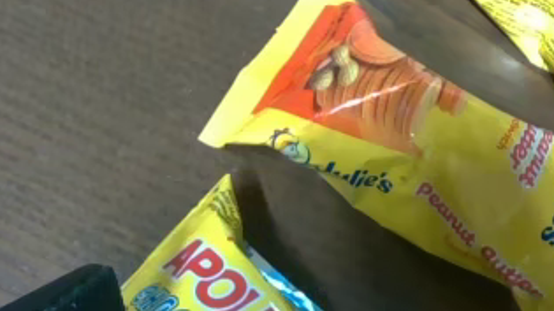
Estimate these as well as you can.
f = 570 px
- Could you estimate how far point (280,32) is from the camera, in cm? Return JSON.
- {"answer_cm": 17.3}
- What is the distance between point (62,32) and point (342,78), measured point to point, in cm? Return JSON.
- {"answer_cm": 9.0}
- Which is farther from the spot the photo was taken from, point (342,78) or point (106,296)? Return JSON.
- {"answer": "point (342,78)"}
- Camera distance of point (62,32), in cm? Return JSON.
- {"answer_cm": 18.3}
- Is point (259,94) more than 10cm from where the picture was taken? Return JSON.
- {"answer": true}
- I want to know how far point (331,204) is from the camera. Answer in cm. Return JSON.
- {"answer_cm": 16.6}
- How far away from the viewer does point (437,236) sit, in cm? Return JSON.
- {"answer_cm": 15.3}
